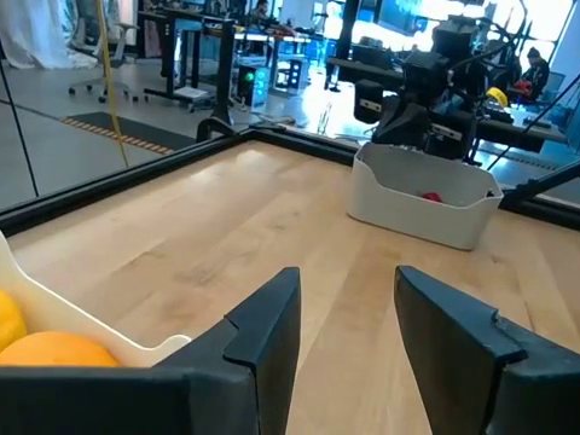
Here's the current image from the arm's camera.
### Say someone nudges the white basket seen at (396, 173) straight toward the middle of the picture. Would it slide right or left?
left

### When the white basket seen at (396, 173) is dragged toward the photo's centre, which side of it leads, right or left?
left

